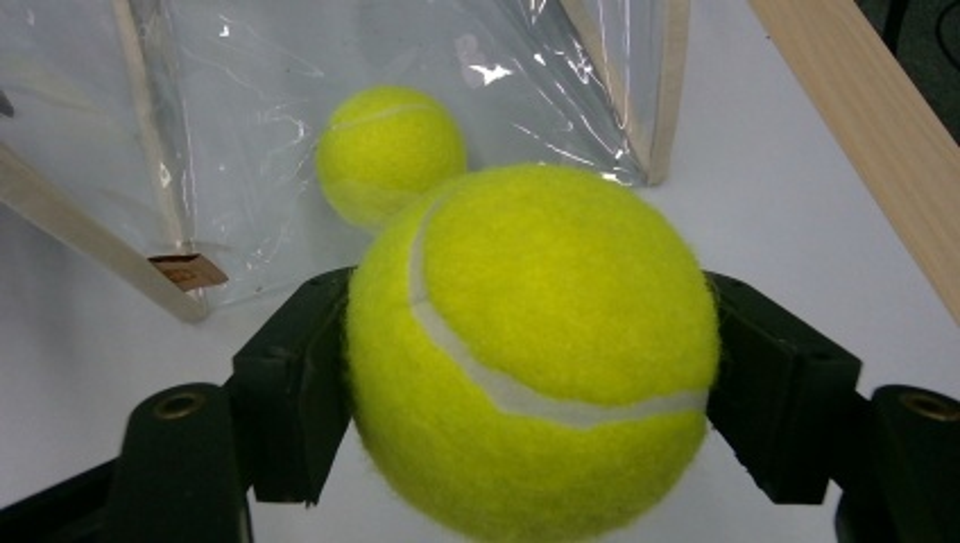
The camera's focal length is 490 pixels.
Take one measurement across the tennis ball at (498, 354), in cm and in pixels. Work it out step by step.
Real size ~ 5.8 cm
Opposite edges: (347, 354), (716, 354)
Size in pixels = 716 - 347 = 369 px
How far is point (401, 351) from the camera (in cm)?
7.0
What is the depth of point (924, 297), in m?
0.257
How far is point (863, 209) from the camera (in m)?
0.270
